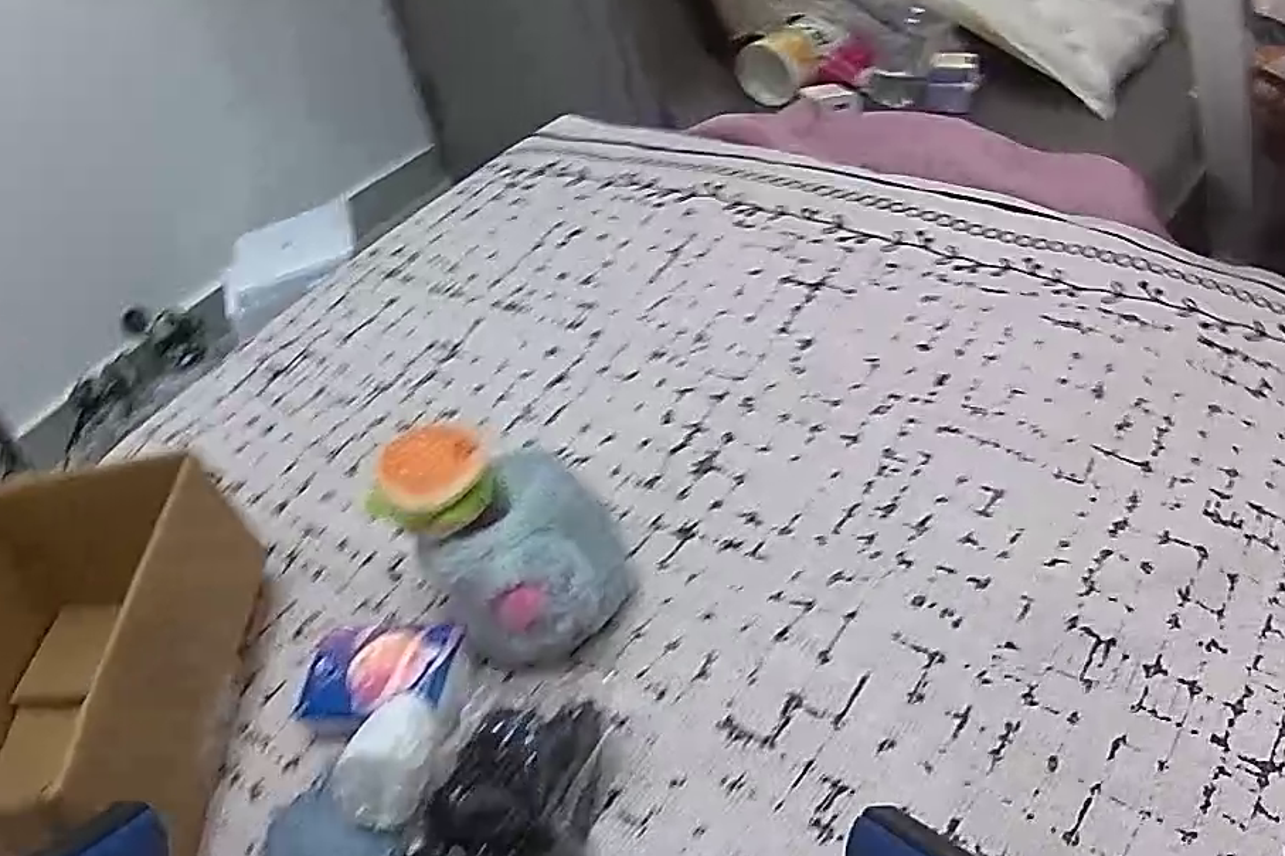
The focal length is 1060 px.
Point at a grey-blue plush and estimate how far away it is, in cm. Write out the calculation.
Position in the image: (537, 580)
Endpoints: (463, 627), (596, 499)
Size in the image = √((596 - 463)² + (627 - 499)²) = 185 px
Real size ≈ 7.7 cm
Distance from the camera = focal length · real size / size in the image = 1060 · 7.7 / 185 = 44.1 cm
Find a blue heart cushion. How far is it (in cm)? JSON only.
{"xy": [313, 849], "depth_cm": 40.0}
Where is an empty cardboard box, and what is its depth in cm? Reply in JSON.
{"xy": [48, 665], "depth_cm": 54.5}
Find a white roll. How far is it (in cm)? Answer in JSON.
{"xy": [384, 764], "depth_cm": 38.1}
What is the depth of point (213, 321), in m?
1.596
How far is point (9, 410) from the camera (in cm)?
151.9
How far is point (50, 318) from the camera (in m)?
1.502
